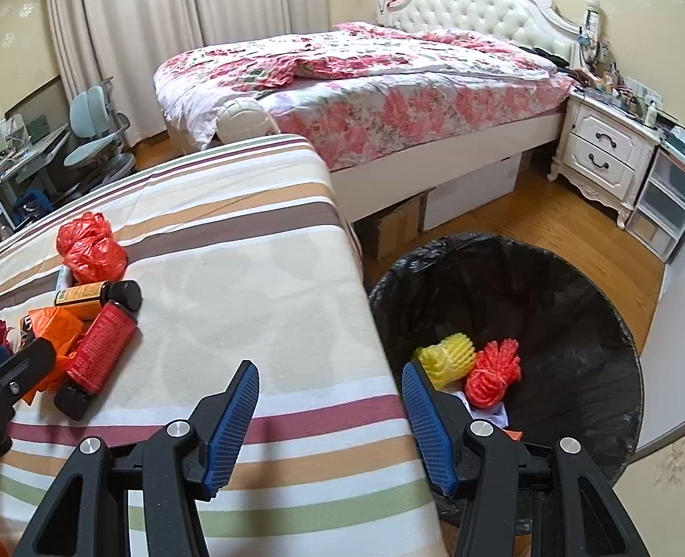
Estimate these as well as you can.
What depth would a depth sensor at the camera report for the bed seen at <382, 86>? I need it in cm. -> 62.7 cm
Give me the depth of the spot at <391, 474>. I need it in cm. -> 10.9 cm
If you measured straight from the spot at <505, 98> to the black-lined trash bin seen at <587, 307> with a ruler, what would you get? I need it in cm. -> 96.0 cm
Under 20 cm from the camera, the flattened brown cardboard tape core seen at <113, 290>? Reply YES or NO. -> I can't tell, because I don't see any flattened brown cardboard tape core.
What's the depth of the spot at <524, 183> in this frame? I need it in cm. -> 142.4 cm
